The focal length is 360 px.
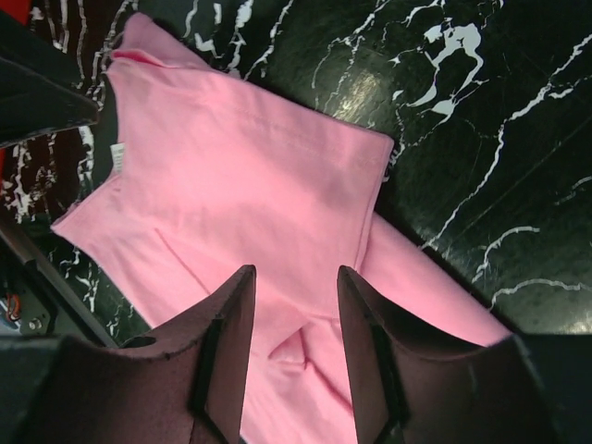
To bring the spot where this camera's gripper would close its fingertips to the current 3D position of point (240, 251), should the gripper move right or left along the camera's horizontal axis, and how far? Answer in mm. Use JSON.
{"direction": "left", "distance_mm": 35}

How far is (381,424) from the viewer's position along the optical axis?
0.072m

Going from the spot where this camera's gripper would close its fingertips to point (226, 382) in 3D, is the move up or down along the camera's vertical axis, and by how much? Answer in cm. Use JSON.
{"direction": "down", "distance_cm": 2.0}

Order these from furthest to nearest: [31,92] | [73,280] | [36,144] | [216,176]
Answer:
[73,280] > [36,144] > [216,176] > [31,92]

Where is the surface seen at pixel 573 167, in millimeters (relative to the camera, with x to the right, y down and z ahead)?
(119, -25, 156)

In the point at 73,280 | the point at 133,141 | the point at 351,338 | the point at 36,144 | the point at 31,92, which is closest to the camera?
the point at 351,338

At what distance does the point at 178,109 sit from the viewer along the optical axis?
0.747ft

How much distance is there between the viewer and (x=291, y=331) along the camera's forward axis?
0.748 ft

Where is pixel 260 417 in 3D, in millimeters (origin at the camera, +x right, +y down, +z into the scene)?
(-32, 154, 290)

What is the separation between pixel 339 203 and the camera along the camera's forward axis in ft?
0.632

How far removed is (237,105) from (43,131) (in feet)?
0.348

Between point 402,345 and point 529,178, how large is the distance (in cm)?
13.5

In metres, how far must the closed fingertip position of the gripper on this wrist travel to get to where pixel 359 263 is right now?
0.058

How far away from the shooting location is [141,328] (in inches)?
13.71

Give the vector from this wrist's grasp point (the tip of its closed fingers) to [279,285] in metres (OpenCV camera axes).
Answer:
(-0.010, 0.016, 0.069)

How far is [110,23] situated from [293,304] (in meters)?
0.242

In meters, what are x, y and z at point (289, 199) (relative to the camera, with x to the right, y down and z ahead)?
(-0.006, -0.015, 0.205)

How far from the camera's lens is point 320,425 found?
25.7cm

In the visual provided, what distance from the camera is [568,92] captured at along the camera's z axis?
0.491ft

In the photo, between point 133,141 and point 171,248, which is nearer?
point 133,141

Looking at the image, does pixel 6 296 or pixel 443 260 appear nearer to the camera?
pixel 443 260

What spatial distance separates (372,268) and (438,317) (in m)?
0.043

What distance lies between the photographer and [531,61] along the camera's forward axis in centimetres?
15.3

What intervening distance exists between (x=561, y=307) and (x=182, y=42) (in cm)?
26.6

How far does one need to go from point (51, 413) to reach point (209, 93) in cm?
20.4

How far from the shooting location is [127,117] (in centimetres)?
25.5

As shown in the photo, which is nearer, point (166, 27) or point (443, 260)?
point (443, 260)
